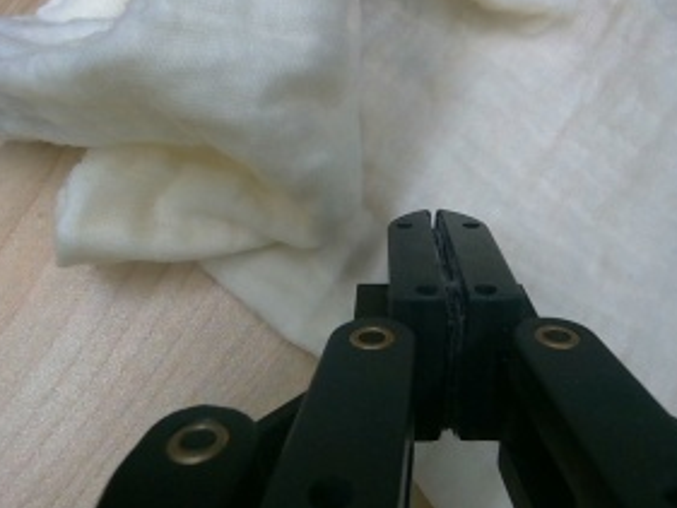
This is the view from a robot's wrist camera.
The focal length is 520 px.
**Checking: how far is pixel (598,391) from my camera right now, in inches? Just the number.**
2

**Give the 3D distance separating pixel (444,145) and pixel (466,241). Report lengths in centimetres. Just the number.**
4

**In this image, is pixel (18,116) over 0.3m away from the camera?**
Nope

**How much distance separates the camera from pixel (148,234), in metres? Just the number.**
0.11

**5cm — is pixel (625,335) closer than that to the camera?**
Nope

